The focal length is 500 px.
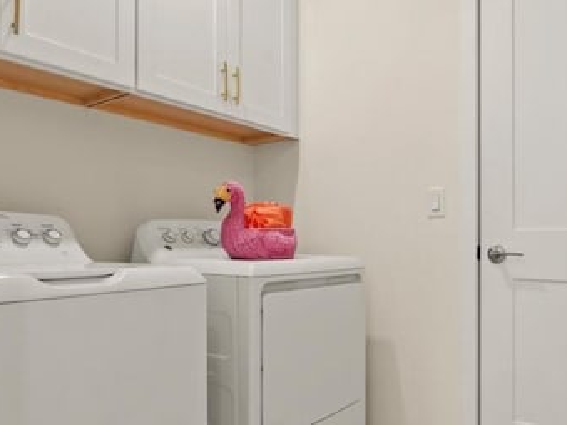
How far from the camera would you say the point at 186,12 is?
180 cm

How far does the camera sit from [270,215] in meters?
1.75

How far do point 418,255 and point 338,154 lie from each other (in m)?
0.57

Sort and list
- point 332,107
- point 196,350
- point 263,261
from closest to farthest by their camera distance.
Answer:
point 196,350 < point 263,261 < point 332,107

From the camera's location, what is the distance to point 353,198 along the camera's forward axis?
2.12 meters

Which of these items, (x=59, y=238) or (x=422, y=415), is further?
(x=422, y=415)

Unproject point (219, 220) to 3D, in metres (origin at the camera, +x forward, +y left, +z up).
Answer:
(2.23, 0.28, -0.04)

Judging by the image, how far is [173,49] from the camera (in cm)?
175

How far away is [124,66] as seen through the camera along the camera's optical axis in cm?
161

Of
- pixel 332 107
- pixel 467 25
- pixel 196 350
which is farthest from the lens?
pixel 332 107

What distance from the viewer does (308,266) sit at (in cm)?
160

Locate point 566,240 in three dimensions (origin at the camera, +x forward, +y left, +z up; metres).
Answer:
(1.60, -0.94, -0.09)

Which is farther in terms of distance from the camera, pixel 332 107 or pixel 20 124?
pixel 332 107

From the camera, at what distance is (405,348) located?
1.94m

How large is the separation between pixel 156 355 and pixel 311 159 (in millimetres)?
1317

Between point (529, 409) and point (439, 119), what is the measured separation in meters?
1.10

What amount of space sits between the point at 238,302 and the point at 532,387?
107 cm

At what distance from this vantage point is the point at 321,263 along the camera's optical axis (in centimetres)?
167

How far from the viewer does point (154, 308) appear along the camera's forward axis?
115 cm

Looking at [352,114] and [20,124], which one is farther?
[352,114]

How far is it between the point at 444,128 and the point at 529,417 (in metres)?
1.09

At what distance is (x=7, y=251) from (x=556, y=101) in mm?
1758

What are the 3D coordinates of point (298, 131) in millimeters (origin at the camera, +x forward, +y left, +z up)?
(2291, -73, 365)
